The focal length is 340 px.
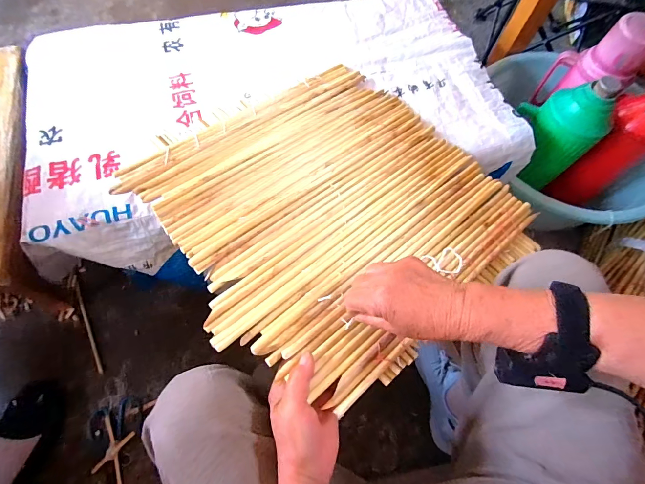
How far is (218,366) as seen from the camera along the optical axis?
362mm

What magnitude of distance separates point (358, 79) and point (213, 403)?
576 mm

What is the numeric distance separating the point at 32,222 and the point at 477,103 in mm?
752

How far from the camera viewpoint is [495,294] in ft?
0.981

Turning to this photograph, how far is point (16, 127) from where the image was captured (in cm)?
62.5

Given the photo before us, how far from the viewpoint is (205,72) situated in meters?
0.631

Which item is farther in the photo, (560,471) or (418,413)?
(418,413)

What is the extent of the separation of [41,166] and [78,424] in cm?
47.5

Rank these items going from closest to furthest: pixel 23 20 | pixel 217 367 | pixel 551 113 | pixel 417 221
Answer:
pixel 217 367
pixel 417 221
pixel 551 113
pixel 23 20

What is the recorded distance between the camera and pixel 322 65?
64.2cm

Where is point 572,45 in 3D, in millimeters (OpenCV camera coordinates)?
(819, -644, 1123)

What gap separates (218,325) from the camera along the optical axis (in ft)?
1.192

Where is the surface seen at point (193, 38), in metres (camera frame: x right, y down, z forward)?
(-0.247, -0.390, 0.656)

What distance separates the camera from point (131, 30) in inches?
25.90

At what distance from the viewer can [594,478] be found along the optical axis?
330 mm

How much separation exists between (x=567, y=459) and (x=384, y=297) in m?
0.253

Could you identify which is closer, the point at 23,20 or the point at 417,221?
the point at 417,221

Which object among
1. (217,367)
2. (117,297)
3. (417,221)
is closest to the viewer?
(217,367)

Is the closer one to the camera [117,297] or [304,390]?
[304,390]

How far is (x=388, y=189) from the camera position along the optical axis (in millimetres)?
492

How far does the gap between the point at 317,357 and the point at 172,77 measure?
56.0 cm

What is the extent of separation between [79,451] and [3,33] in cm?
118.0

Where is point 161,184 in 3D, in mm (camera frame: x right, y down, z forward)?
(-212, -76, 453)
